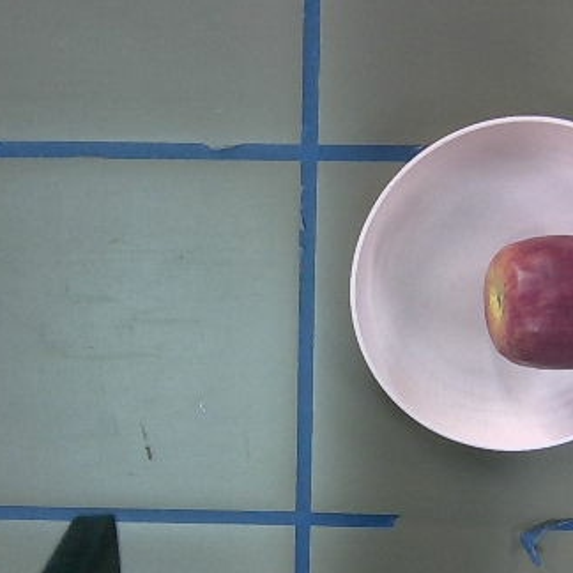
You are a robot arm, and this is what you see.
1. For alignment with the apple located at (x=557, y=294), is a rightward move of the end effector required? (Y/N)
Y
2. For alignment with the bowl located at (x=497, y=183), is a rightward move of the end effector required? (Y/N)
Y
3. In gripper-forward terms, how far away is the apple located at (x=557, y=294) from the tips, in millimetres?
281
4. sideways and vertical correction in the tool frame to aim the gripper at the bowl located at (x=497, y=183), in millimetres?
93 right and 56 up
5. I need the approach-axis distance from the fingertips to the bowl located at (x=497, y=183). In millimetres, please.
349
